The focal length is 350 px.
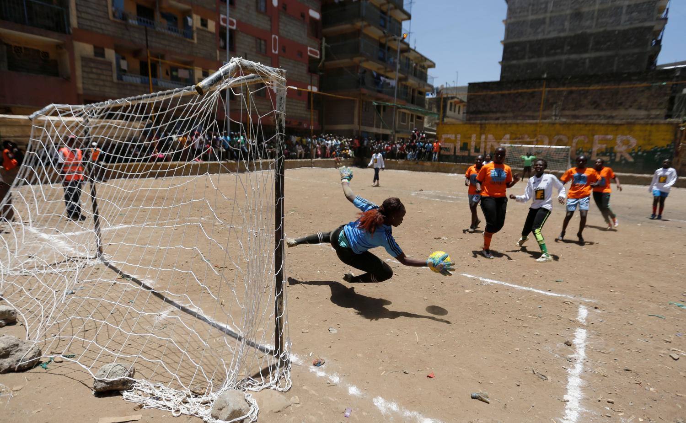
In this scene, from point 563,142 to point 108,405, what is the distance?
23.2 meters

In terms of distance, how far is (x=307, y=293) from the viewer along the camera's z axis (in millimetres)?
4195

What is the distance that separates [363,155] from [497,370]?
73.2 feet

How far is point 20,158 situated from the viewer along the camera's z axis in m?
10.6

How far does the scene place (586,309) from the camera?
3.97 metres

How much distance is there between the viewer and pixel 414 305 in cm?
401

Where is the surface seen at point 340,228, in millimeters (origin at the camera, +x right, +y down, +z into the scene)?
(-30, 200, 4121)

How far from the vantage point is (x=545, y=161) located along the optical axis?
5867mm

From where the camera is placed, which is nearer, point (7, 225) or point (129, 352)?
point (129, 352)

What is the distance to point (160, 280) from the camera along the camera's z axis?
432 cm

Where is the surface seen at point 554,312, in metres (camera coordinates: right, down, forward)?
(2.36, 1.13, 3.89)

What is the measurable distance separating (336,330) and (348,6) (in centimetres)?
3522

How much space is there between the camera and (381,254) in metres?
5.82

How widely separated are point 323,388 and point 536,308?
2.73 metres

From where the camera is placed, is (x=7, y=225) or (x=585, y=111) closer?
(x=7, y=225)

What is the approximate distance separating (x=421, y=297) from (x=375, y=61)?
3285cm

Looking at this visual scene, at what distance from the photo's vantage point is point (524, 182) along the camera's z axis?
16984 millimetres

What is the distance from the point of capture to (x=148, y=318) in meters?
3.45

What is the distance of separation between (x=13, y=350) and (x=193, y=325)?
1291 mm

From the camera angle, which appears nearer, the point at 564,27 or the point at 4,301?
the point at 4,301

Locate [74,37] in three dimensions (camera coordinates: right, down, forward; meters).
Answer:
(-13.59, -8.81, 17.67)

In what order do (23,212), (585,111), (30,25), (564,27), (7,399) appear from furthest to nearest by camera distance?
(564,27), (585,111), (30,25), (23,212), (7,399)

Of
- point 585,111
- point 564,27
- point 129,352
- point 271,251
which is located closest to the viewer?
point 129,352
